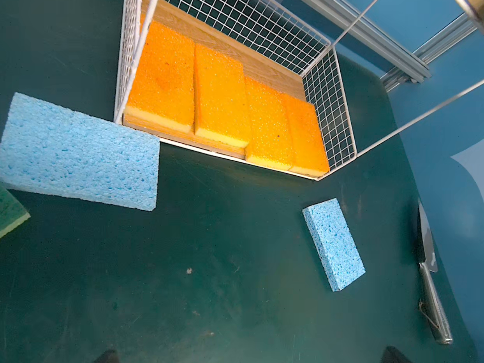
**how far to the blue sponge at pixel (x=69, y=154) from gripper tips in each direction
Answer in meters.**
0.153 m to the left, 0.020 m up and 0.151 m forward to get there.

